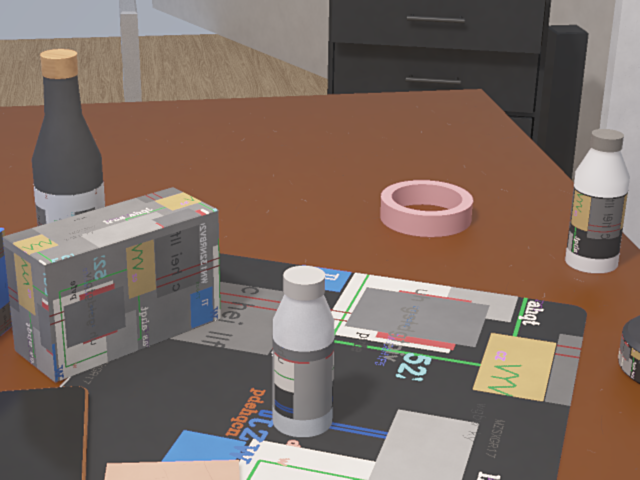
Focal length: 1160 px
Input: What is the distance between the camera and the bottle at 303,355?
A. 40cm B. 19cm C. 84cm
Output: C. 84cm
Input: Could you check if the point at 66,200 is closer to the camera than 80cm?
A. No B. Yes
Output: A. No
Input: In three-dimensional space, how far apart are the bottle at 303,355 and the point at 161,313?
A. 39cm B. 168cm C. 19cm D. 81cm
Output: C. 19cm
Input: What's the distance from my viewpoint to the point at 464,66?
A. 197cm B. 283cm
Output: B. 283cm
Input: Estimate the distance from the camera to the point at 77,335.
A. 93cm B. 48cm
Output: A. 93cm
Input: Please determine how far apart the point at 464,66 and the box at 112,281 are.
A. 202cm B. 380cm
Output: A. 202cm
